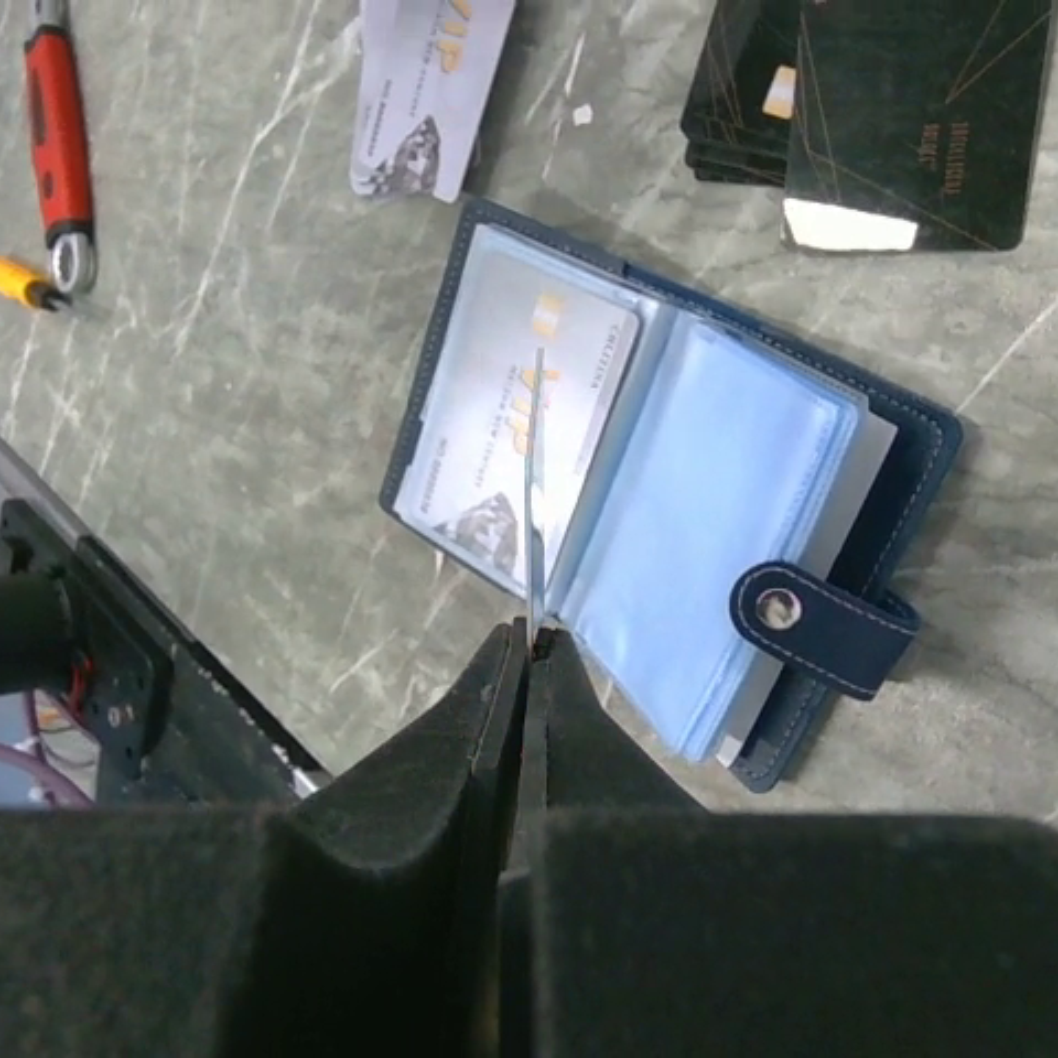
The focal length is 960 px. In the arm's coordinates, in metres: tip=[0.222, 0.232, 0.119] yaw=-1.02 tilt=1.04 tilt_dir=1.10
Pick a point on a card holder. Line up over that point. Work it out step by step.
Card holder: at (827, 627)
Where the gripper would land: (787, 600)
Gap right in the image ≈ 0.007 m
Gap up in the image ≈ -0.006 m
Image right, in the arm's axes = (cos(yaw), sin(yaw)) = (cos(-1.02), sin(-1.02)) = (0.523, -0.852)
Image up, in the arm's axes = (-sin(yaw), cos(yaw)) = (0.852, 0.523)
Move = gap right * image right + gap up * image up = 0.007 * (0.523, -0.852) + (-0.006) * (0.852, 0.523) = (-0.001, -0.009) m
Goal = tip + move = (0.222, 0.232) + (-0.001, -0.009) = (0.221, 0.223) m
Length of the move = sqrt((-0.001)^2 + (-0.009)^2) = 0.009 m
Lined up already (within 0.02 m)? 0.009 < 0.02, so yes
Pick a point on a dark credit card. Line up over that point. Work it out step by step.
Dark credit card: at (911, 155)
Where the gripper would land: (787, 600)
Gap right in the image ≈ 0.017 m
Gap up in the image ≈ 0.099 m
Image right, in the arm's axes = (cos(yaw), sin(yaw)) = (cos(-1.02), sin(-1.02)) = (0.523, -0.852)
Image up, in the arm's axes = (-sin(yaw), cos(yaw)) = (0.852, 0.523)
Move = gap right * image right + gap up * image up = 0.017 * (0.523, -0.852) + 0.099 * (0.852, 0.523) = (0.093, 0.037) m
Goal = tip + move = (0.222, 0.232) + (0.093, 0.037) = (0.315, 0.269) m
Length of the move = sqrt(0.093^2 + 0.037^2) = 0.100 m
Lined up already (within 0.02 m)? 0.100 >= 0.02, so no
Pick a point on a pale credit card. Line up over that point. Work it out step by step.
Pale credit card: at (521, 309)
Where the gripper would land: (787, 600)
Gap right in the image ≈ -0.088 m
Gap up in the image ≈ 0.074 m
Image right, in the arm's axes = (cos(yaw), sin(yaw)) = (cos(-1.02), sin(-1.02)) = (0.523, -0.852)
Image up, in the arm's axes = (-sin(yaw), cos(yaw)) = (0.852, 0.523)
Move = gap right * image right + gap up * image up = -0.088 * (0.523, -0.852) + 0.074 * (0.852, 0.523) = (0.017, 0.114) m
Goal = tip + move = (0.222, 0.232) + (0.017, 0.114) = (0.239, 0.346) m
Length of the move = sqrt(0.017^2 + 0.114^2) = 0.115 m
Lined up already (within 0.02 m)? 0.115 >= 0.02, so no
